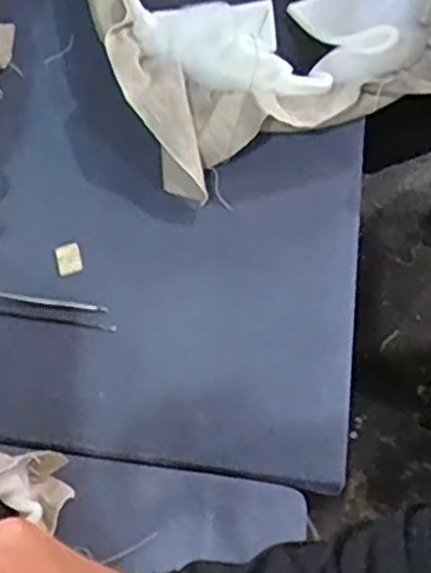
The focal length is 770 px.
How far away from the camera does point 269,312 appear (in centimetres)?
84.5

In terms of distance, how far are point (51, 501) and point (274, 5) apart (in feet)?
2.042

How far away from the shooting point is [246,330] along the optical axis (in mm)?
832

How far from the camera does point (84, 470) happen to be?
75.6 cm

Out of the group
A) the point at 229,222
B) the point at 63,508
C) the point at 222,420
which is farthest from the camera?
the point at 229,222

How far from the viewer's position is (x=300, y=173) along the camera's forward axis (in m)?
0.900

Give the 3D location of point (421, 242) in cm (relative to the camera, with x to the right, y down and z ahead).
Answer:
(47.2, -10.1, 178.0)

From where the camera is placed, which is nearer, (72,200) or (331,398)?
(331,398)

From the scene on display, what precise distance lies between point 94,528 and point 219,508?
0.401 feet

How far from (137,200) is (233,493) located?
0.348 meters

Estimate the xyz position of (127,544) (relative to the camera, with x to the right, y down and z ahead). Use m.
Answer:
(-0.083, 0.244, 0.731)

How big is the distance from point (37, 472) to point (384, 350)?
1019 mm

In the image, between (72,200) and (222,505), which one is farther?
(72,200)

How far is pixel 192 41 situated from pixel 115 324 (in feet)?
1.112

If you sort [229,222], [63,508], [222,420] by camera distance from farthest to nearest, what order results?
[229,222] → [222,420] → [63,508]

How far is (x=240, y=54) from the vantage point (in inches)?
33.30

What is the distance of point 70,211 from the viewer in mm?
886

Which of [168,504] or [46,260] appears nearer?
[168,504]

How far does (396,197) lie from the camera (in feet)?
6.022

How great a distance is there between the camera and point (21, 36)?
101.4 centimetres

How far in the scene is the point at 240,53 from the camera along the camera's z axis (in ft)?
2.775

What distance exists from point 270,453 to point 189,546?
11.9 cm

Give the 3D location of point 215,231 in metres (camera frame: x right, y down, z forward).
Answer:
(0.000, -0.062, 0.878)
